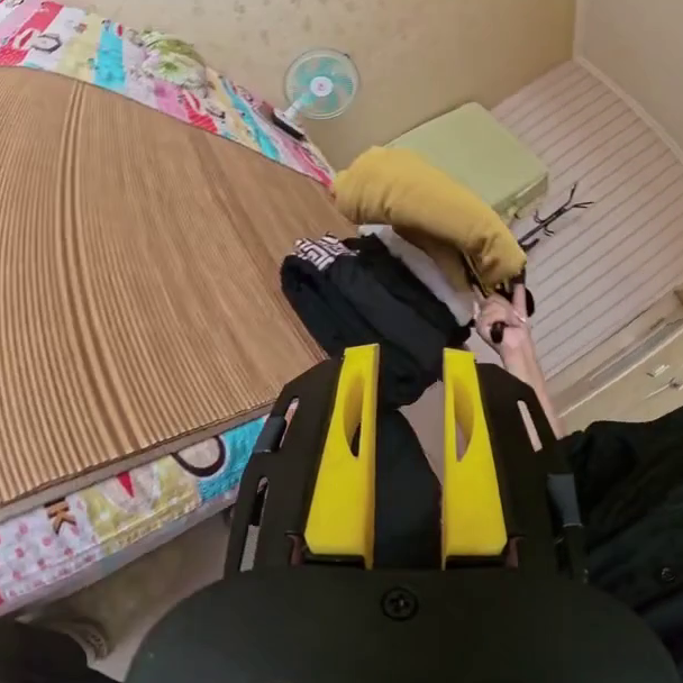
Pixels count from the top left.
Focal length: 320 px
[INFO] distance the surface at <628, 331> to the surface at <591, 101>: 197.9 centimetres
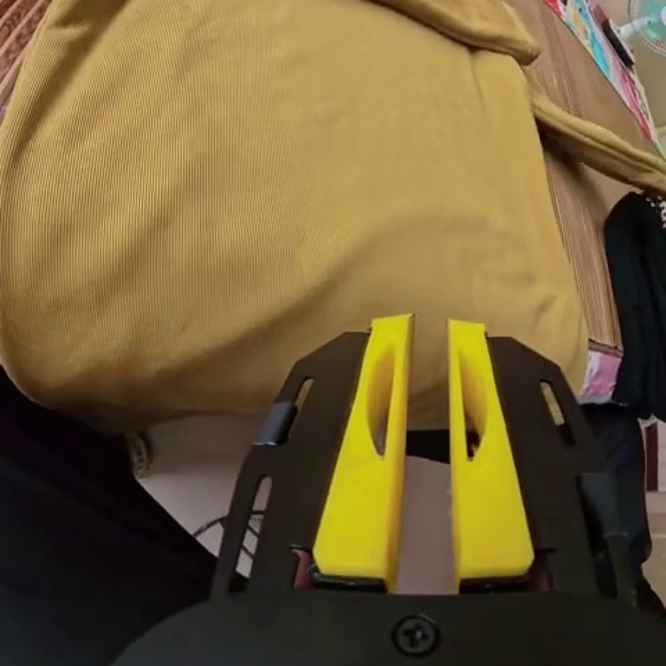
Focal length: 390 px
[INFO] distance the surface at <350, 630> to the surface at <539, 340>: 28.2 centimetres
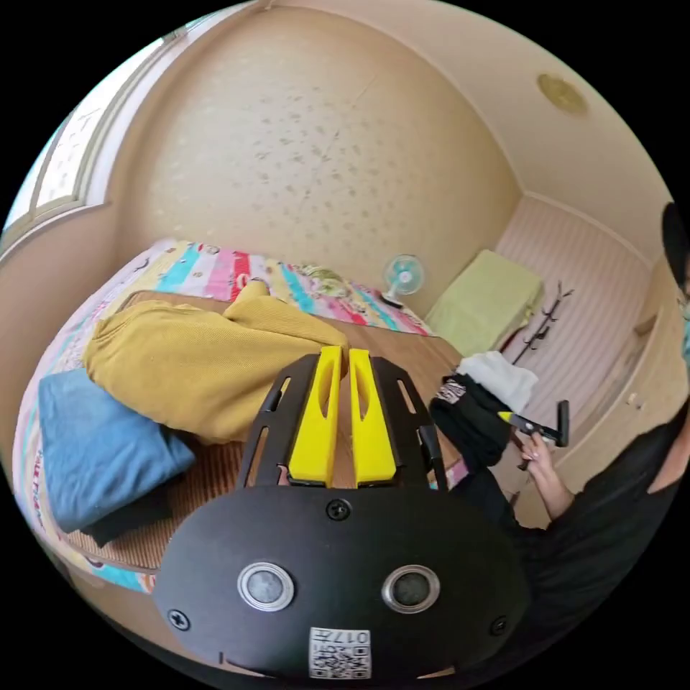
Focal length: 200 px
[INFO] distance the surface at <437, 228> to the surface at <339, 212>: 97.3 centimetres
